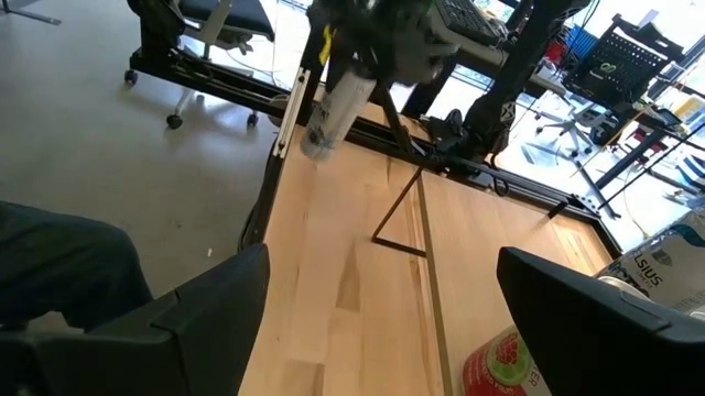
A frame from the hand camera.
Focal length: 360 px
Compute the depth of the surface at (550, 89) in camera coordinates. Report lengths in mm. Roughly 1071 millimeters.
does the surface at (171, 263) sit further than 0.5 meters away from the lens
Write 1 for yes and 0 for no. 1
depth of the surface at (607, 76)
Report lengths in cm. Roughly 209.9 centimeters.
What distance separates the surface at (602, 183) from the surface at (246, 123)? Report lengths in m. Roughly 3.170 meters.
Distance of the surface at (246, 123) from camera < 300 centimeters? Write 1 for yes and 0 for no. 1
